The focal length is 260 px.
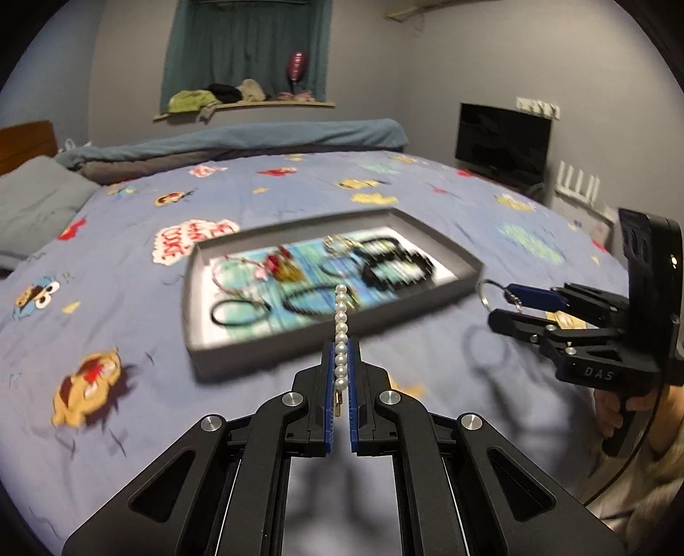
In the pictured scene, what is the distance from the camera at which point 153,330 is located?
0.20 metres

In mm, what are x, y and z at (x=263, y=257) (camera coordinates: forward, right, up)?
(318, -98, 31)

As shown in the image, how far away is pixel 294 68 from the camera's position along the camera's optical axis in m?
2.01

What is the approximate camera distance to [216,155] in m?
0.95

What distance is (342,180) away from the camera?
0.68m

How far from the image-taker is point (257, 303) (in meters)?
0.25

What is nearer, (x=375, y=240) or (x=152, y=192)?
(x=375, y=240)

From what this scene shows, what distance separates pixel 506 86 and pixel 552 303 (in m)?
1.96

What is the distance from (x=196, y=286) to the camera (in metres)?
0.25

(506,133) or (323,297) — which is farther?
(506,133)

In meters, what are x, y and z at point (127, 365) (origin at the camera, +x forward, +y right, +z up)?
(0.164, -0.187, -0.072)

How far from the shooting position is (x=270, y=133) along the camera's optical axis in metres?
1.04

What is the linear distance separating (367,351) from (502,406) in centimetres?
12.2

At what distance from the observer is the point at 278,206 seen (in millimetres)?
485

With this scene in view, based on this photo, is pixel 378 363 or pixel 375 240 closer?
pixel 378 363

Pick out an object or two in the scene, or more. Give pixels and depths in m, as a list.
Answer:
- dark tv (502, 143): 1.245 m
- blue cartoon-print bedspread (257, 205): 0.491 m

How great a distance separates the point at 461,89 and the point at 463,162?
0.66 meters

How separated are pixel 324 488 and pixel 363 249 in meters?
0.28
